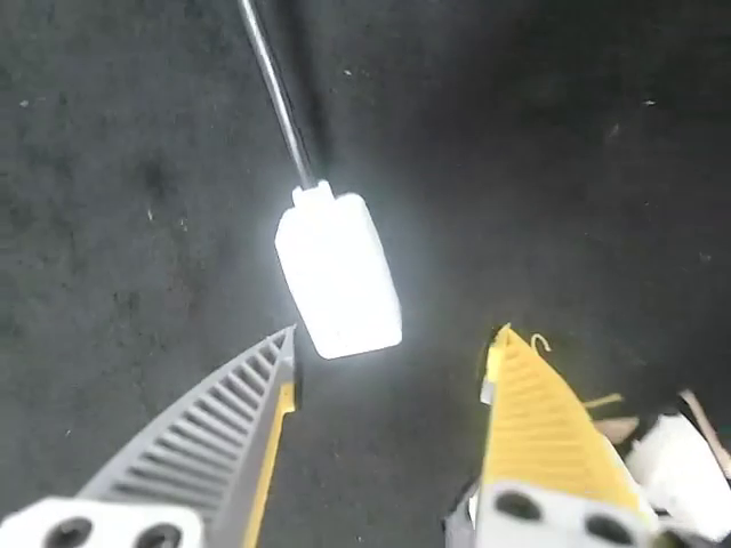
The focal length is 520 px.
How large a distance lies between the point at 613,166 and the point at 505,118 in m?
0.038

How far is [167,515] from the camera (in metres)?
0.070

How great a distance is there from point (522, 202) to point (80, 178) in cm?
14.1

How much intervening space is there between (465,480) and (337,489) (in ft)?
0.177

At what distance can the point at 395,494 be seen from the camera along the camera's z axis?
0.220 m

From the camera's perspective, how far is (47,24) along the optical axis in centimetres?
14.8

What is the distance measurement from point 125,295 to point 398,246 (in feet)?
0.319

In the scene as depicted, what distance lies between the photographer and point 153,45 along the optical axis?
0.475 feet

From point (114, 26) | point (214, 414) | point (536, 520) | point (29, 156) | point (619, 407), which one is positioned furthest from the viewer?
point (619, 407)

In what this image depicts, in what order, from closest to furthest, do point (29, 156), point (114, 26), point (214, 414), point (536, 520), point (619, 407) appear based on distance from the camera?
point (536, 520) < point (214, 414) < point (114, 26) < point (29, 156) < point (619, 407)

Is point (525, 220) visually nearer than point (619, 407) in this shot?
Yes

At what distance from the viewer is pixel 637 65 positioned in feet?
0.490

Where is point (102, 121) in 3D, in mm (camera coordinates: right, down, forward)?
(-76, -44, 159)

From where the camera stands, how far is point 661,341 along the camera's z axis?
0.188 metres

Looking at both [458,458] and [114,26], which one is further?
[458,458]

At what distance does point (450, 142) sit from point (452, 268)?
4.3 centimetres

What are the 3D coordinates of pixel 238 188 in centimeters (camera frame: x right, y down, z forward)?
(-3.5, -2.4, 16.2)

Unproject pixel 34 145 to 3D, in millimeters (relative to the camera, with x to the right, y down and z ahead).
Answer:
(-99, -38, 162)

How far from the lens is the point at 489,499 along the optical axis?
2.95 inches

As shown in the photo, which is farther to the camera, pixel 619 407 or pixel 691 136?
pixel 619 407

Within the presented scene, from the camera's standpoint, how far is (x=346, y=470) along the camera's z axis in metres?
0.214

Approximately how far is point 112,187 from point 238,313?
59mm

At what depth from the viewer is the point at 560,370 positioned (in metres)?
0.193
